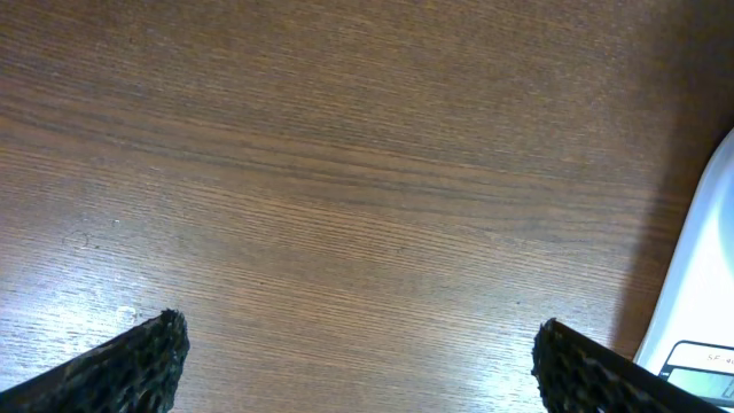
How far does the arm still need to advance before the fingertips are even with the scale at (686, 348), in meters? 0.085
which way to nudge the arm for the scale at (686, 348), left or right right
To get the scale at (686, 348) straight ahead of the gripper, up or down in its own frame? down
